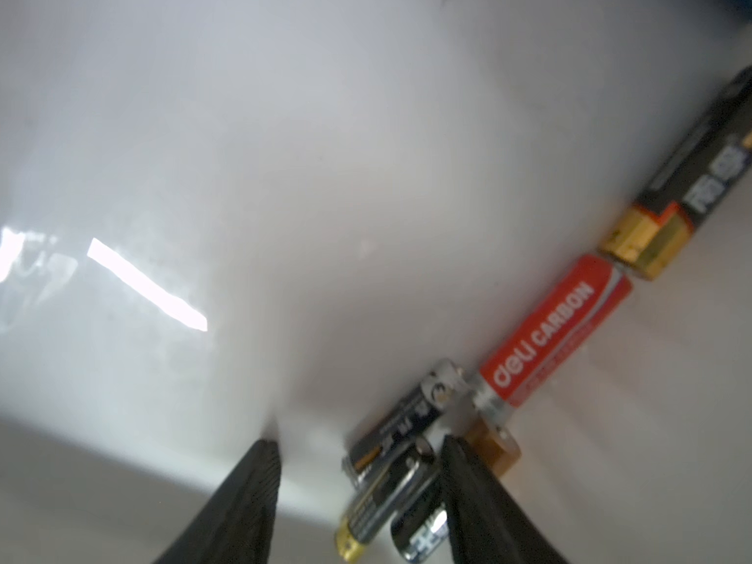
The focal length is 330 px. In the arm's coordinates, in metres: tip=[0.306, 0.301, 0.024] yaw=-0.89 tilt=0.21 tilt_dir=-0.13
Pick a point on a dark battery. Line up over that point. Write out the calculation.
Dark battery: at (442, 389)
Where the gripper would land: (364, 456)
Error right in the picture: about 0.022 m
Error up in the picture: about 0.019 m
Picture right, in the arm's axes = (cos(yaw), sin(yaw)) = (cos(-0.89), sin(-0.89)) = (0.629, -0.777)
Picture up, in the arm's axes = (-sin(yaw), cos(yaw)) = (0.777, 0.629)
Move = error right * picture right + error up * picture up = 0.022 * (0.629, -0.777) + 0.019 * (0.777, 0.629) = (0.029, -0.005) m
Target = tip + move = (0.306, 0.301) + (0.029, -0.005) = (0.335, 0.296) m
Distance to move = sqrt(0.029^2 + (-0.005)^2) = 0.029 m
Lined up already (within 0.02 m)? 0.029 >= 0.02, so no
